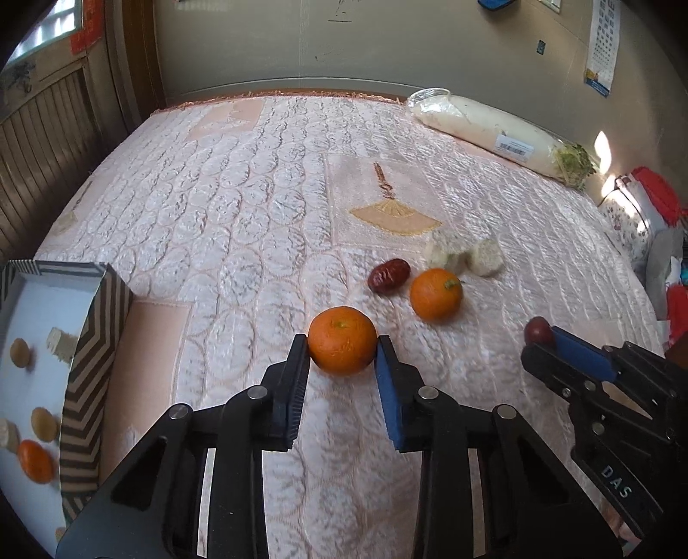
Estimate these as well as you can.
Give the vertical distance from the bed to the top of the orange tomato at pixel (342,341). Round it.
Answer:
roughly 4 cm
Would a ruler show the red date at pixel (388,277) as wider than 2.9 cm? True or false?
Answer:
false
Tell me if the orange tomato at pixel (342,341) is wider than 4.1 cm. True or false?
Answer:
false
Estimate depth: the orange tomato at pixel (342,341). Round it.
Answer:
roughly 11 cm
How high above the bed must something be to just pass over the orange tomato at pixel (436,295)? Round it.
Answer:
roughly 3 cm
